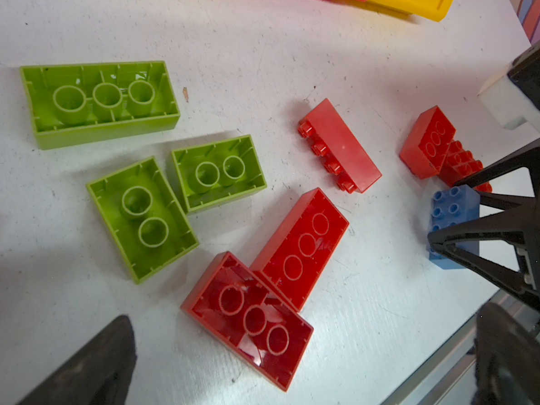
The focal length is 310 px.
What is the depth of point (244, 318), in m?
0.152
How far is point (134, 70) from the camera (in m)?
0.165
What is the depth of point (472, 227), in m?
0.214
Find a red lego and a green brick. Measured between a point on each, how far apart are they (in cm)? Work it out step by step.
Red lego: at (290, 263), depth ~ 17.7 cm
Green brick: at (136, 200), depth ~ 14.7 cm
Difference in the image plane ~ 8.4 cm
Depth difference = 17.7 - 14.7 = 3.0 cm
Total distance = sqrt(difference in the image plane**2 + depth difference**2) = sqrt(8.4**2 + 3.0**2) = 8.9 cm
